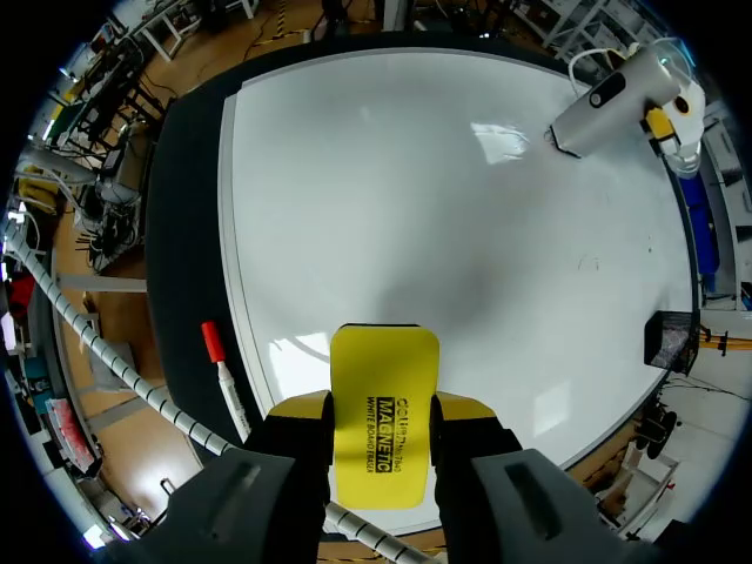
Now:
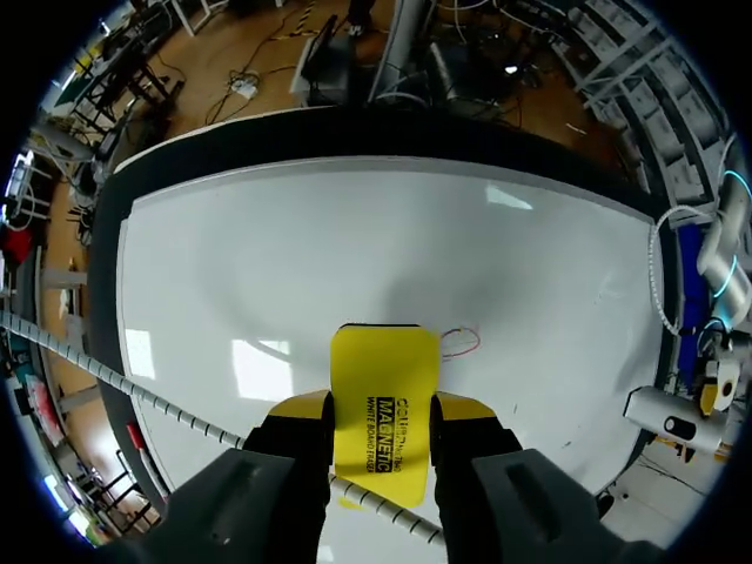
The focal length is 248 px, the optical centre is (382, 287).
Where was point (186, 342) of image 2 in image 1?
[348, 143]
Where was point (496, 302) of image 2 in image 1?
[563, 121]
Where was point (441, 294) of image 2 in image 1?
[534, 111]
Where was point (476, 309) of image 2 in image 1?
[555, 122]
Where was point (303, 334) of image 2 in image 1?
[468, 122]
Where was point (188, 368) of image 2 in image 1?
[351, 166]
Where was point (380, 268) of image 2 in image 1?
[497, 94]
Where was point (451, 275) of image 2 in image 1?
[534, 103]
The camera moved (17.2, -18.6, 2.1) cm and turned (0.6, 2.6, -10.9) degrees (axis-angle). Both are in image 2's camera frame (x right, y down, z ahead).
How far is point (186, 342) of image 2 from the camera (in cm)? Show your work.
Match in image 1: (348, 143)
Lens distortion: too large to triangulate
Depth ≈ 17.7 cm
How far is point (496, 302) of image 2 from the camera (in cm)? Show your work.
Match in image 1: (563, 121)
Lens distortion: too large to triangulate
Depth ≈ 20.2 cm
